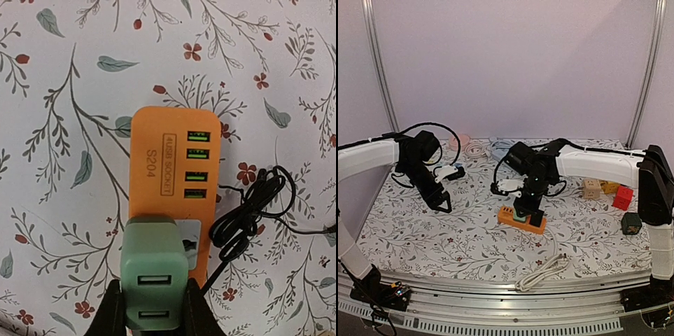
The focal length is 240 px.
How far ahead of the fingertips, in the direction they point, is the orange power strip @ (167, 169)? 0.050 meters
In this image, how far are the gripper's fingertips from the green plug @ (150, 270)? 0.021 meters
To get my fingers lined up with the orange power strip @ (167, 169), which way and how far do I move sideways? Right by 0.008 meters
